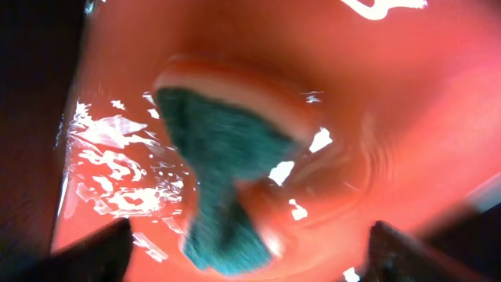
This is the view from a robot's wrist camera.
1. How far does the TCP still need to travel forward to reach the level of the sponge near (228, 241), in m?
0.011 meters.
